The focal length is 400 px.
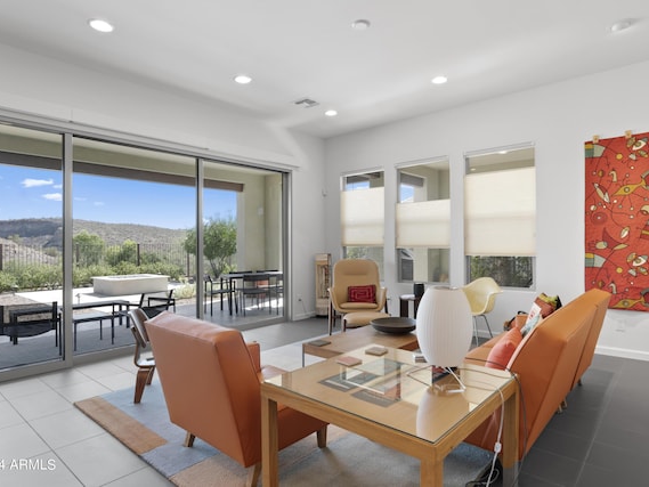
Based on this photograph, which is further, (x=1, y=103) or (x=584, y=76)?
(x=584, y=76)

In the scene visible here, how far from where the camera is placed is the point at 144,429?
273 cm

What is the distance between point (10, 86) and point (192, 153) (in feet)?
6.19

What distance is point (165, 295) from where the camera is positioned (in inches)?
202

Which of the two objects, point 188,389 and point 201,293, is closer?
point 188,389

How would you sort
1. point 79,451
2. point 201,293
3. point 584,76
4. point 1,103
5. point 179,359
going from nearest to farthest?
point 179,359 → point 79,451 → point 1,103 → point 584,76 → point 201,293

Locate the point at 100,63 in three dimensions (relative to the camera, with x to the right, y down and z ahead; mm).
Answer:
(-2243, -1812, 4111)

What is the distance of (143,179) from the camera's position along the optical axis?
195 inches

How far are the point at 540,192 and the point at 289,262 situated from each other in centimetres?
377

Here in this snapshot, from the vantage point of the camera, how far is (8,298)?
3.97m

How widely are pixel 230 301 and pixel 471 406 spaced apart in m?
4.67

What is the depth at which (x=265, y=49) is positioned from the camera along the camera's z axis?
382 cm

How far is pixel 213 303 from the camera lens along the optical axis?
561cm

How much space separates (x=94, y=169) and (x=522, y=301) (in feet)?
17.1

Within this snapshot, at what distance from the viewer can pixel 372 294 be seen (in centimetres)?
528

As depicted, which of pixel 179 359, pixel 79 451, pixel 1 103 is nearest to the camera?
pixel 179 359

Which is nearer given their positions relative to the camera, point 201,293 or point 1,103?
point 1,103

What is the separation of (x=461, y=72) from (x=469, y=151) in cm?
124

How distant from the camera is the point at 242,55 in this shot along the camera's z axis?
3946 millimetres

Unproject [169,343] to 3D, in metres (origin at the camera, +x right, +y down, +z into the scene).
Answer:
(-0.82, 0.53, 2.14)

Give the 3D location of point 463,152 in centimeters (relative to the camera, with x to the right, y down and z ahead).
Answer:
(186, -122, 528)

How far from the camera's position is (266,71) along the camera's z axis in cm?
431

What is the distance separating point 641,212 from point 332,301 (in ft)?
11.6
